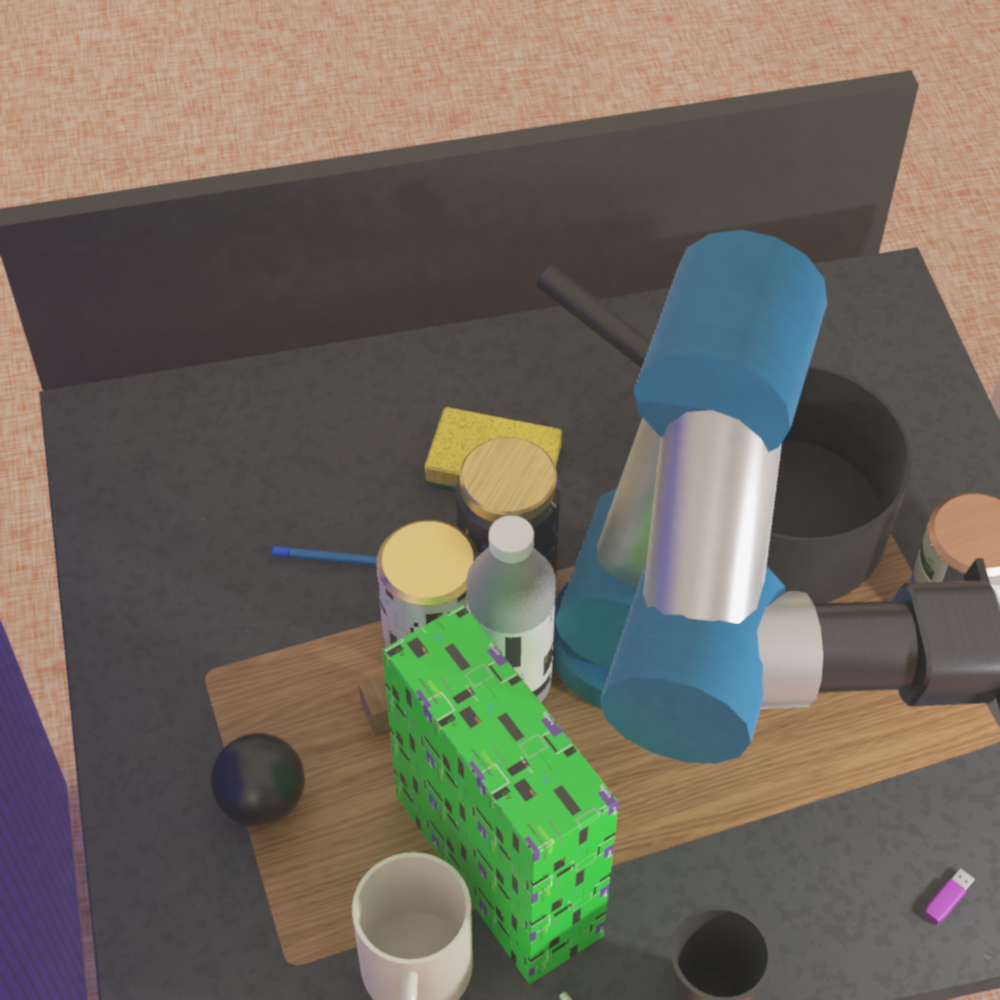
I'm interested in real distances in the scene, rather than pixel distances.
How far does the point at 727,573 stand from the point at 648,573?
5.4cm

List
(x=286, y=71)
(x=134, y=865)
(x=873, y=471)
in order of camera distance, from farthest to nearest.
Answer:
(x=286, y=71) > (x=873, y=471) > (x=134, y=865)

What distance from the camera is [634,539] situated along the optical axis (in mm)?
1281

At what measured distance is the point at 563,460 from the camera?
155.9 cm

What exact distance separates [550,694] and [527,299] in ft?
1.580

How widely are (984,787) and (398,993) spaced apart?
0.457 metres

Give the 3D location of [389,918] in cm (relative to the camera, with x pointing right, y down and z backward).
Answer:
(-7.7, 29.1, -131.6)

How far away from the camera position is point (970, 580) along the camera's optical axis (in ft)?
4.067

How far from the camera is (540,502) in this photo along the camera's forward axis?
1359 mm

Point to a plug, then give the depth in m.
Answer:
(948,897), 1.325 m

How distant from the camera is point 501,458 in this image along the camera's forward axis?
4.532ft

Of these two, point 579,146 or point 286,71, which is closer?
point 579,146

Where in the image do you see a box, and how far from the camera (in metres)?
(499, 791), 1.152 metres

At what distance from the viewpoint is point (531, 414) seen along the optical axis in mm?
1587

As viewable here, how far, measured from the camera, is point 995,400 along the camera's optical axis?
1.928 metres

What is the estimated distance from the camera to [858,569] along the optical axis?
4.778ft

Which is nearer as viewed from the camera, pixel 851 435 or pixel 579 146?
pixel 851 435

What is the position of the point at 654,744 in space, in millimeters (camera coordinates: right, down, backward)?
(96, 153, -1182)

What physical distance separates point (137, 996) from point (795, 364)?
0.621m
